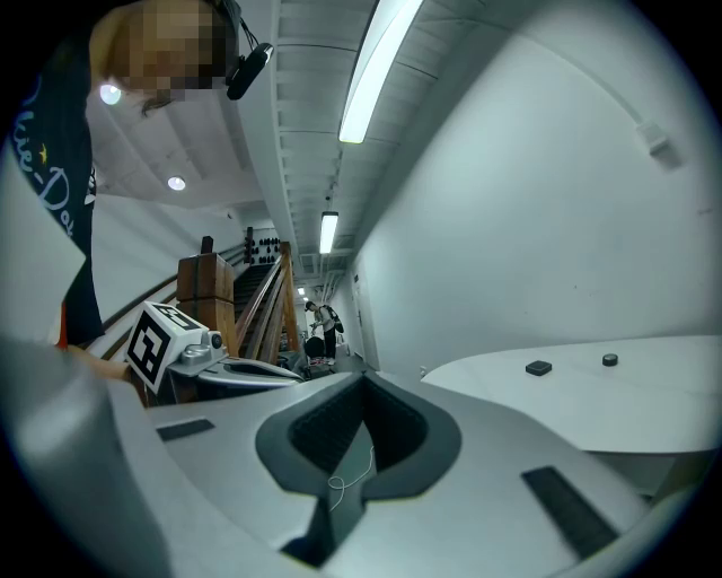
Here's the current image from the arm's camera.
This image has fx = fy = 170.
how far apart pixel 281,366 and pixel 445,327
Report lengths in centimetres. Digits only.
164.4
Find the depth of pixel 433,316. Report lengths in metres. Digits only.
1.359
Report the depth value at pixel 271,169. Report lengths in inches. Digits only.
50.9
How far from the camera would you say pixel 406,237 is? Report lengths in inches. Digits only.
64.4
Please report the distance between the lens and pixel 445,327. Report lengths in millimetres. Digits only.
1231
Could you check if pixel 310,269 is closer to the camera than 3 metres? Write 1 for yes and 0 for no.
0
